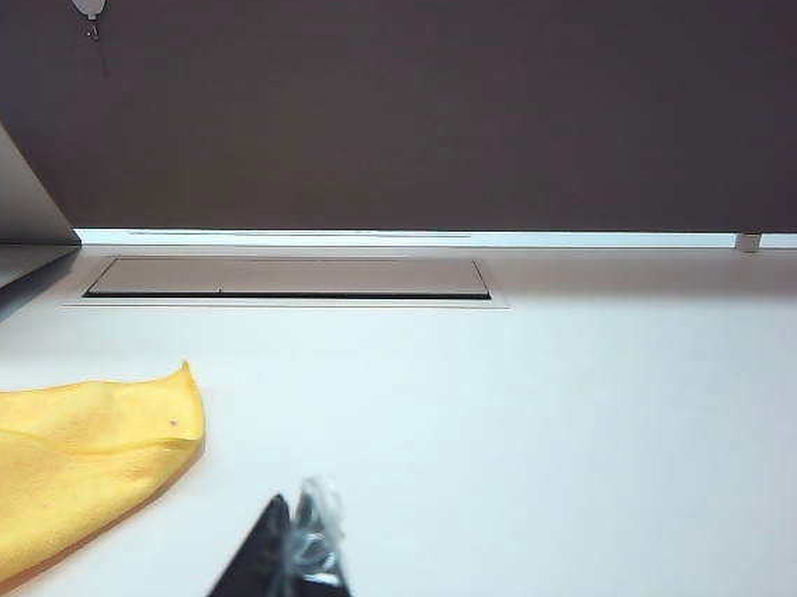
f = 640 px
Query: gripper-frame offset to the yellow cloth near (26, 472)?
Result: Left: 6.6 inches, down: 7.5 inches and forward: 6.4 inches
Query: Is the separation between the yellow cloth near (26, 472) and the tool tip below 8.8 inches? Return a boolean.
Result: False
